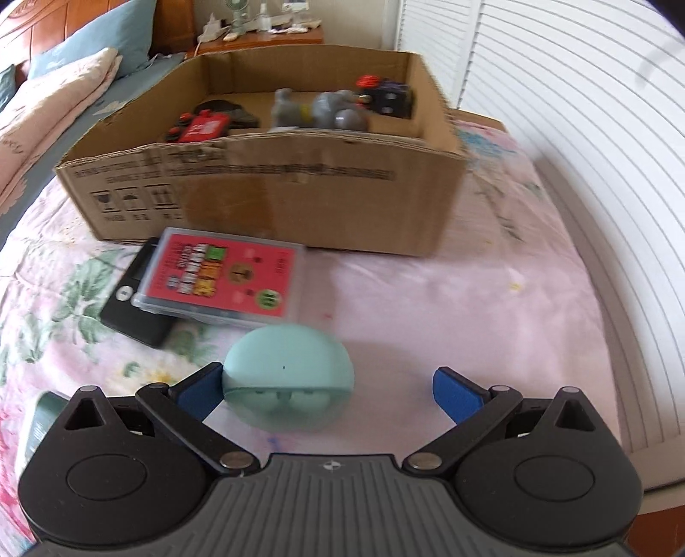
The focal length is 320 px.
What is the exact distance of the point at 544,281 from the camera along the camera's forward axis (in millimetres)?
180

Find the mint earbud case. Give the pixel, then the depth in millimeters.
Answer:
(287, 377), 120 millimeters

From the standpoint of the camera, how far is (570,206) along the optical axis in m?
0.332

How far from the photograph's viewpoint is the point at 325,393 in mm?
120

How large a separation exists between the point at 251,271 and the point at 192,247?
0.128ft

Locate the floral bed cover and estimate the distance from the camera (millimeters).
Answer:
(427, 308), 173 millimeters

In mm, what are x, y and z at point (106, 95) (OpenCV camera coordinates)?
(-684, -602, 645)

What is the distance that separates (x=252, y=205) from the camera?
0.533ft

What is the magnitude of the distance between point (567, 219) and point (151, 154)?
464 mm

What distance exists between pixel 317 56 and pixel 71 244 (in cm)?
30.8

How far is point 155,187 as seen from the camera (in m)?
0.152

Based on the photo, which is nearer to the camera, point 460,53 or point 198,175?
point 198,175

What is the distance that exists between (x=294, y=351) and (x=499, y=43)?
636 mm

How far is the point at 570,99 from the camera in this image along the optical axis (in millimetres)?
276

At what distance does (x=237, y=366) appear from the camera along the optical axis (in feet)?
0.397

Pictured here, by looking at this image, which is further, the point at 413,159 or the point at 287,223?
the point at 287,223

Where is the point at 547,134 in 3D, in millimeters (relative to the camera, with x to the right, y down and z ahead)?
(316, -234, 347)

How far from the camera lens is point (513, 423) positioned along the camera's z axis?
7.6 centimetres
